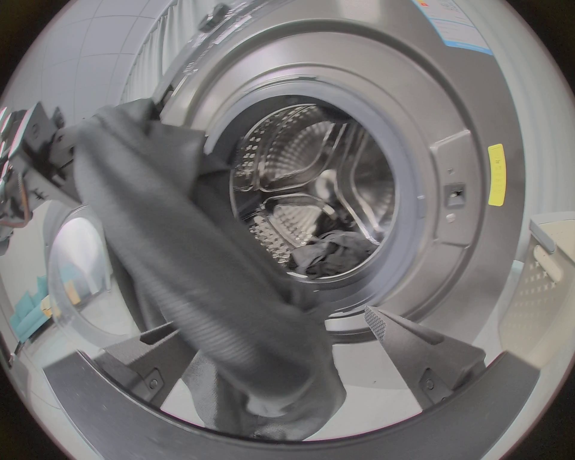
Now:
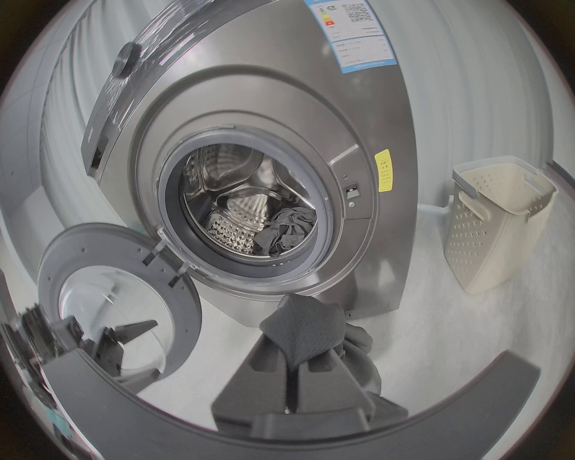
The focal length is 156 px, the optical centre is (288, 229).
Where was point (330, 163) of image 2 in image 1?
[432, 147]
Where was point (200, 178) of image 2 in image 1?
[255, 174]
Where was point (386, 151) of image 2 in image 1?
[500, 146]
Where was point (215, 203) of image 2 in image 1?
[262, 205]
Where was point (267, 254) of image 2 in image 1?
[303, 273]
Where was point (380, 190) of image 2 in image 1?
[490, 201]
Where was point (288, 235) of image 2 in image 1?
[337, 256]
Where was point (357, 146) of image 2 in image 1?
[467, 132]
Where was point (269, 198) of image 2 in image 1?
[322, 214]
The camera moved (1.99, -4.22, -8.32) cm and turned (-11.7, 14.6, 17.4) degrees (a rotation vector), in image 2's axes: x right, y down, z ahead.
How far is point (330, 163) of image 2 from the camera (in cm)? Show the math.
Same point in image 1: (432, 147)
Lens distortion: too large to triangulate
Estimated depth ≈ 18.7 cm
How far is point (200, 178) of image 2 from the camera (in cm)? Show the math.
Same point in image 1: (255, 174)
Lens distortion: too large to triangulate
Estimated depth ≈ 51.4 cm
